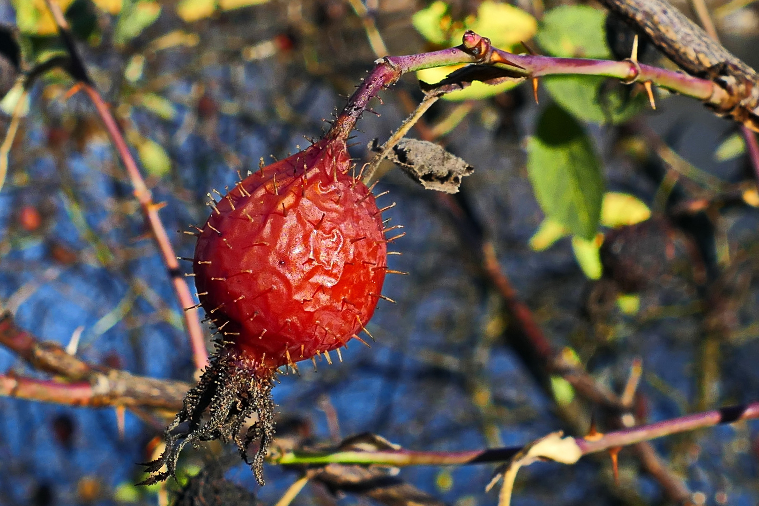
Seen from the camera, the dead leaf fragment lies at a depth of 12.0 cm.
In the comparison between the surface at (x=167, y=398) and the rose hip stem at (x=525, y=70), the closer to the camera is the rose hip stem at (x=525, y=70).
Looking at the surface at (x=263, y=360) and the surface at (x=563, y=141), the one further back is the surface at (x=563, y=141).
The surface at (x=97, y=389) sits 16.3 cm from the camera.
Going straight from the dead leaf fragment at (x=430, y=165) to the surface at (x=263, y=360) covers 3.0 cm.
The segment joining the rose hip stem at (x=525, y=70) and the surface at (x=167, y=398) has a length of 8.3 cm.
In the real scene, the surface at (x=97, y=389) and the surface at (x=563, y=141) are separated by 8.6 cm, point to point.
